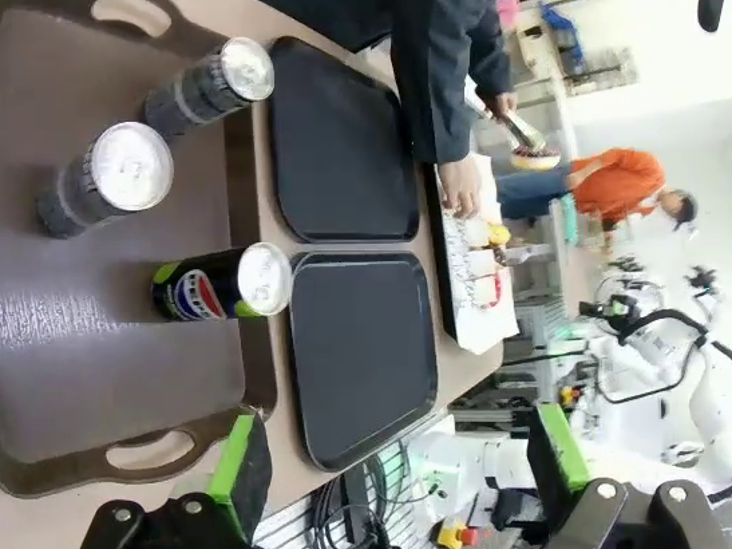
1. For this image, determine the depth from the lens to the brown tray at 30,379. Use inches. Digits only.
11
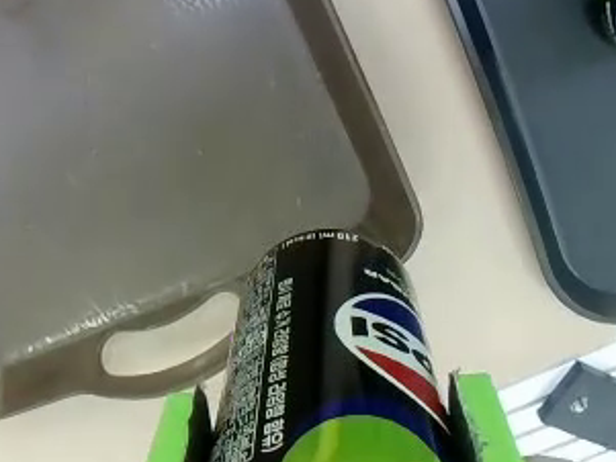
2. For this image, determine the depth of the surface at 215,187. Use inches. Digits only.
14
